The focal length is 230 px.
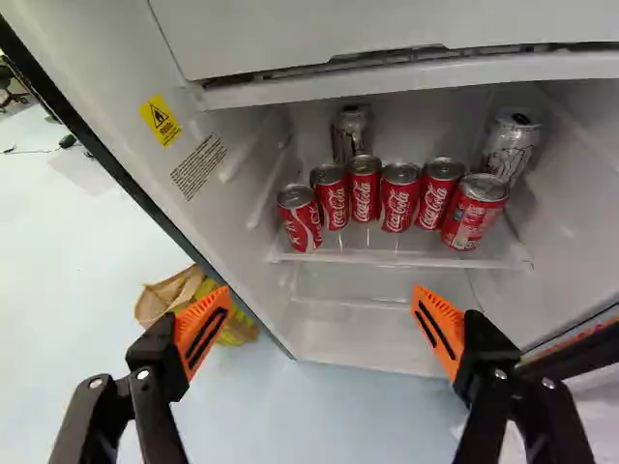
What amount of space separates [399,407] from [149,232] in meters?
1.215

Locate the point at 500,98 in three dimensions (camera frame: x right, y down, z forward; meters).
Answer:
(0.299, -0.237, 0.373)

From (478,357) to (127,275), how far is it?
1.188m

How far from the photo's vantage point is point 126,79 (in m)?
0.159

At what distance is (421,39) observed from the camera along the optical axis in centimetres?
15.7

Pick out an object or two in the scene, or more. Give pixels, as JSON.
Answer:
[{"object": "clear shelf", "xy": [386, 252]}]

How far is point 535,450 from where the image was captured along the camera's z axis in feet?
0.288

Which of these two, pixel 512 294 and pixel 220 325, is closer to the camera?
pixel 220 325

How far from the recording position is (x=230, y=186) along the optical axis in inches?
11.27

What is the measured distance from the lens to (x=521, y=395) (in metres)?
0.101

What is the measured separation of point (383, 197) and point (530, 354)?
0.323 meters

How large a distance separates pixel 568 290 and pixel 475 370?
26.3cm

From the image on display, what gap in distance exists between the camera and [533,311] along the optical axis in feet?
1.047

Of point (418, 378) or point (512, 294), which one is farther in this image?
point (418, 378)

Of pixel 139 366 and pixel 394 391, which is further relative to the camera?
pixel 394 391

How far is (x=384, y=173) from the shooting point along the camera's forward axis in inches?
13.03

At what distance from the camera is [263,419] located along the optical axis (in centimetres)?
56.7

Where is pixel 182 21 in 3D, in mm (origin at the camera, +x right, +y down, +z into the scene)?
(-100, -161, 164)
